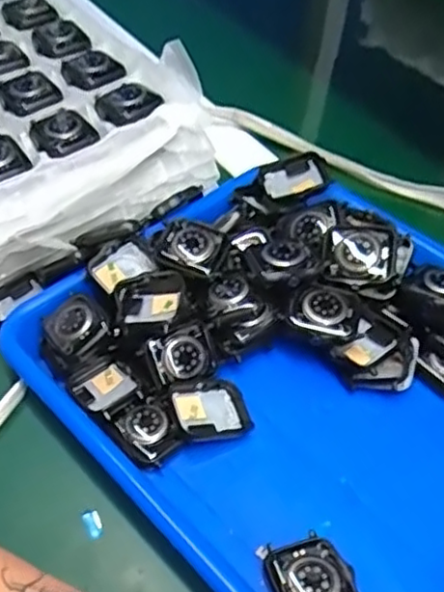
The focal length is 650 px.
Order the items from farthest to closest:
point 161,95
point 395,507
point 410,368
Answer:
point 161,95, point 410,368, point 395,507

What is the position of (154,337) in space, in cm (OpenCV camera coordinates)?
(-3.8, 2.5, 36.7)

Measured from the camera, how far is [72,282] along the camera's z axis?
40.9cm

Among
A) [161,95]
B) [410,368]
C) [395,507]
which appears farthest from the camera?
[161,95]

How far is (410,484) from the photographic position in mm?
347

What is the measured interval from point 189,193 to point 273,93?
650 mm

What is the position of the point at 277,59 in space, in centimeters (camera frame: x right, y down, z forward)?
(7.3, -32.7, 104.5)

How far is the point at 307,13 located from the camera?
102.2cm

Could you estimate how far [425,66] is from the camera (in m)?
0.95

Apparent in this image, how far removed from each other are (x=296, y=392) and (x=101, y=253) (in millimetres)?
148

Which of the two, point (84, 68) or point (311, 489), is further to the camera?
point (84, 68)

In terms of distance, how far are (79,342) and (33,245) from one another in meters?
0.09

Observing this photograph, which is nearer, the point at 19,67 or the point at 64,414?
the point at 64,414

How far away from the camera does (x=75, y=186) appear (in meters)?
0.43

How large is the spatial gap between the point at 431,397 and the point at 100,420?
187 mm

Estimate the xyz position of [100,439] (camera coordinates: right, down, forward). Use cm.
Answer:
(-6.7, 7.9, 34.9)

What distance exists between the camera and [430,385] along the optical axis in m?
0.38

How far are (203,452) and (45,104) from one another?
265 mm

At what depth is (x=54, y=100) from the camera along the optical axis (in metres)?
0.47

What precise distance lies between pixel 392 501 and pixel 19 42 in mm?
426

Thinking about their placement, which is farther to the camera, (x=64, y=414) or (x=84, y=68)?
(x=84, y=68)

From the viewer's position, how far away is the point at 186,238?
1.360ft

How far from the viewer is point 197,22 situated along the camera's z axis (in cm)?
98.8
